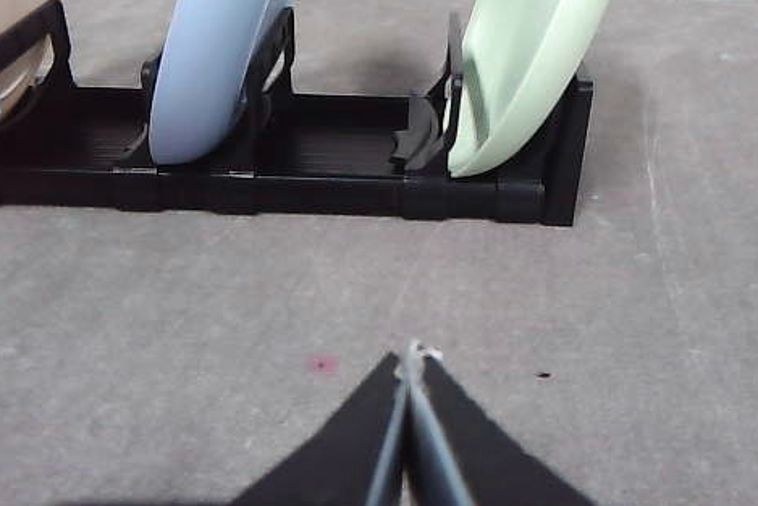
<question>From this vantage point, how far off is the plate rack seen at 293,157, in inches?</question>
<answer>17.0 in.</answer>
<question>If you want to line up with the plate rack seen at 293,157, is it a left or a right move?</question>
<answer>Left.</answer>
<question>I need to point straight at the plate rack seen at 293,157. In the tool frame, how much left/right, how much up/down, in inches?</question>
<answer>2.9 in left, 1.8 in down.</answer>
